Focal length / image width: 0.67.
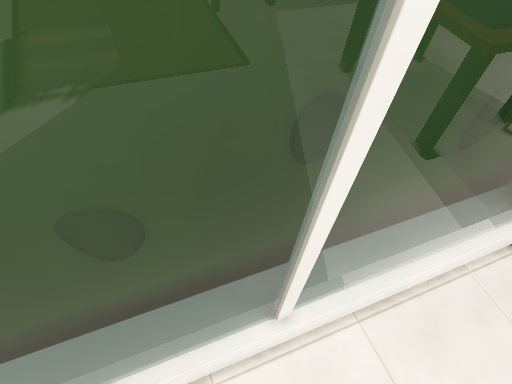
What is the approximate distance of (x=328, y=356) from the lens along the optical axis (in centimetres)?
96.6

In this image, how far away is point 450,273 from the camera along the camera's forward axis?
1.164 metres

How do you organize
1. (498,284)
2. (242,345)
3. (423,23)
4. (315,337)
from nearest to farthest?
(423,23), (242,345), (315,337), (498,284)

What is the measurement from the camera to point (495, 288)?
114.4 cm

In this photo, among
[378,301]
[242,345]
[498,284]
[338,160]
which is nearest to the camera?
[338,160]

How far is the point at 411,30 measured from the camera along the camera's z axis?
1.025ft

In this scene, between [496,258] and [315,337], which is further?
[496,258]

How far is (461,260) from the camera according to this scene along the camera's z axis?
111.4 cm

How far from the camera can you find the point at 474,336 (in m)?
1.038

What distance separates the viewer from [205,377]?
907 mm

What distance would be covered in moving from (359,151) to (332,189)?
70 millimetres

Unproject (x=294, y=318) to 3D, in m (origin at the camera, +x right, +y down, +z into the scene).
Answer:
(0.099, 0.327, 0.903)

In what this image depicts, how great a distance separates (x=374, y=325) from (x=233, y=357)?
1.428ft

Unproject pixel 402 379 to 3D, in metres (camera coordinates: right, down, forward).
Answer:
(0.397, 0.508, 0.946)

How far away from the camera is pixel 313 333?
1001 mm

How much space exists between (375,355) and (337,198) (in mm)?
687

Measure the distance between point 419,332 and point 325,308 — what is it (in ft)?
1.091

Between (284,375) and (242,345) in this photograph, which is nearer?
(242,345)

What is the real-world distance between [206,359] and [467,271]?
90.8 cm

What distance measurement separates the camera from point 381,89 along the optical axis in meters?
0.358

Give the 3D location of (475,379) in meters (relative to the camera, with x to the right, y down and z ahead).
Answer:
(0.605, 0.517, 0.963)

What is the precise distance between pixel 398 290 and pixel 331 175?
0.772 m

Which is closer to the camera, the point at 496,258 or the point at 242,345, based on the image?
the point at 242,345
